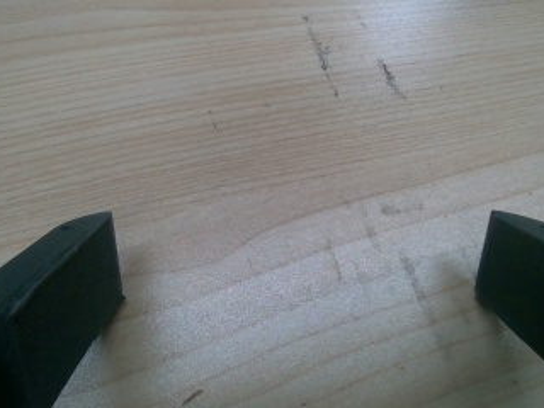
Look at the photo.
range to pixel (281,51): 14 cm
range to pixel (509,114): 13 cm
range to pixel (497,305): 9 cm
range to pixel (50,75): 13 cm
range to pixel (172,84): 13 cm
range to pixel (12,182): 11 cm
